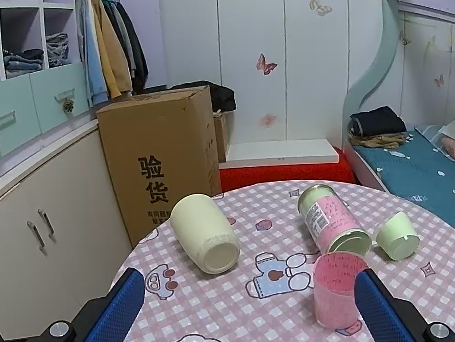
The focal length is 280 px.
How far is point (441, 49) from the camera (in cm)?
142.5
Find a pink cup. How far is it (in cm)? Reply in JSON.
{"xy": [336, 270], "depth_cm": 28.9}
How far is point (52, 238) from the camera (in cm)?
77.9
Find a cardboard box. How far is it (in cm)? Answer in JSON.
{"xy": [219, 120], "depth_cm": 142.7}
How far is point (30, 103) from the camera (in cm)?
74.5
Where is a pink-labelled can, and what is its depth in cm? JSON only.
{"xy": [329, 219], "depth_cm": 36.5}
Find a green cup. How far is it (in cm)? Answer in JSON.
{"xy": [398, 238], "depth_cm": 34.4}
